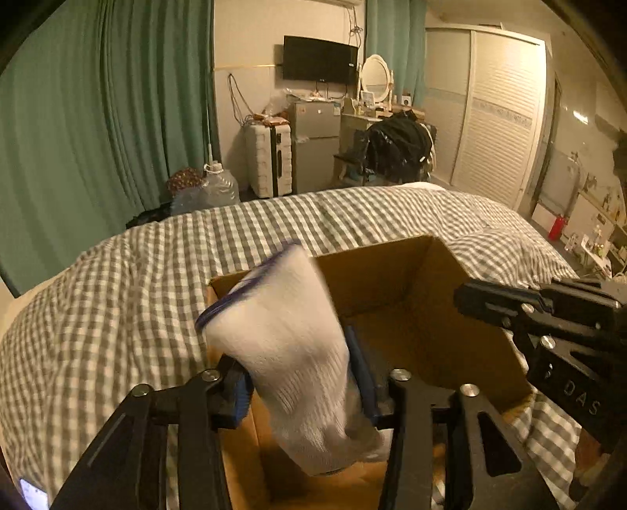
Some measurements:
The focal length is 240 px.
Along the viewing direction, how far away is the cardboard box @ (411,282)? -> Around 255 mm.
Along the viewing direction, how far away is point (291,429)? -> Around 85 mm.
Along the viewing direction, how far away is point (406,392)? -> Around 65 mm.
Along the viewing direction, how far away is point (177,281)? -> Around 276 mm.
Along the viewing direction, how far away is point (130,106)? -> Around 1197 mm.
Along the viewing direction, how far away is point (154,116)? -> Around 1376 mm.
